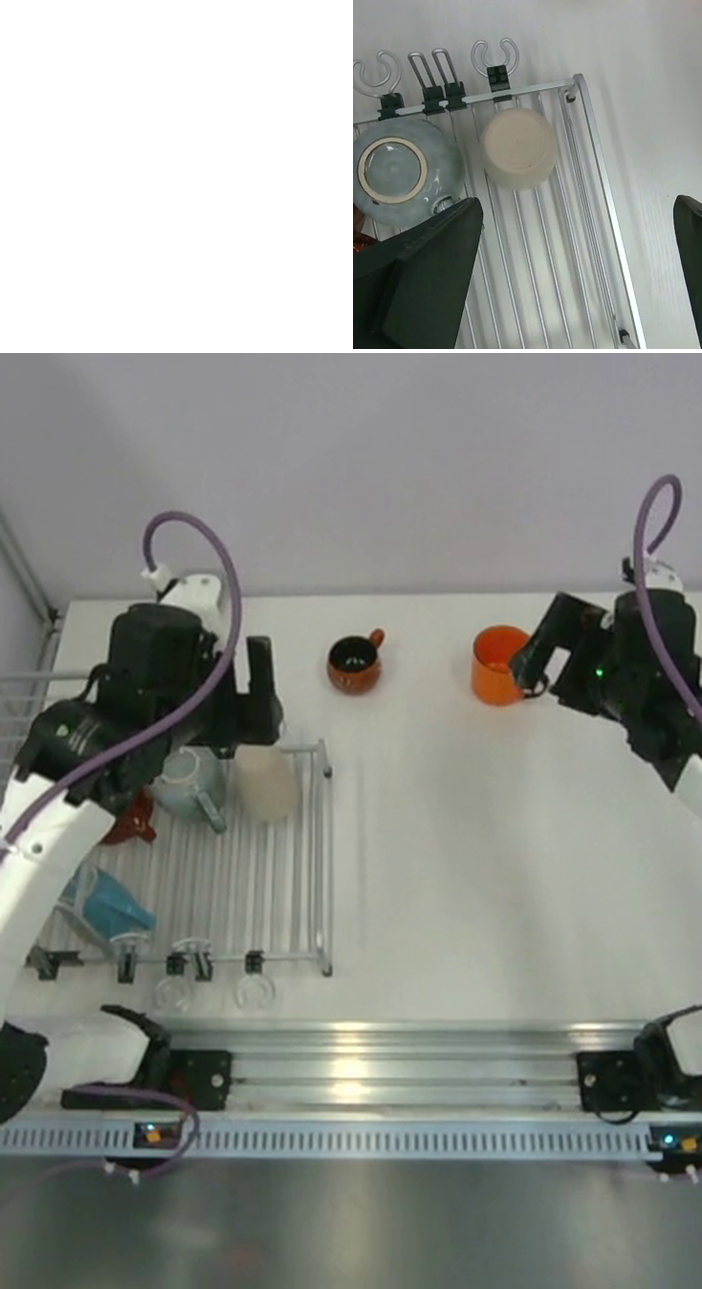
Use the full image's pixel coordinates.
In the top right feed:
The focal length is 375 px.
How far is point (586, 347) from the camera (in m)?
0.434
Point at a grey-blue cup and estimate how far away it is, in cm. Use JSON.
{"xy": [398, 170], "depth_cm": 29.7}
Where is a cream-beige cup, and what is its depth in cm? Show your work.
Position in the image: (517, 148)
Edges: (481, 153), (557, 143)
Apparent size = sqrt((557 - 481)^2 + (153 - 143)^2) = 77 px
True size: about 6.1 cm
Distance = focal length * true size / apparent size = 375 * 6.1 / 77 = 29.7 cm
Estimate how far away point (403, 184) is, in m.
0.296
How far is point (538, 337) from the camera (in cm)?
42.6
